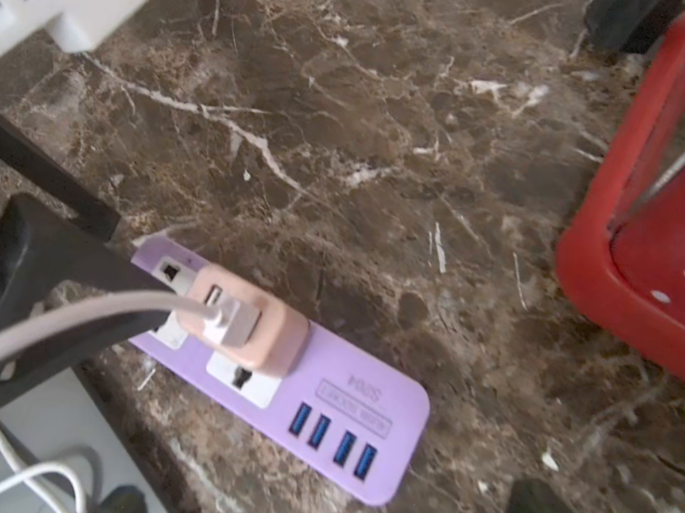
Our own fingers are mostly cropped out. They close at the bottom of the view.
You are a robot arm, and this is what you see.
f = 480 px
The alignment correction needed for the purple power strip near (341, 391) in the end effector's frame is 0.5 centimeters right and 5.8 centimeters down.
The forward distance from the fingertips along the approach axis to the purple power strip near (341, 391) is 9.2 centimeters.
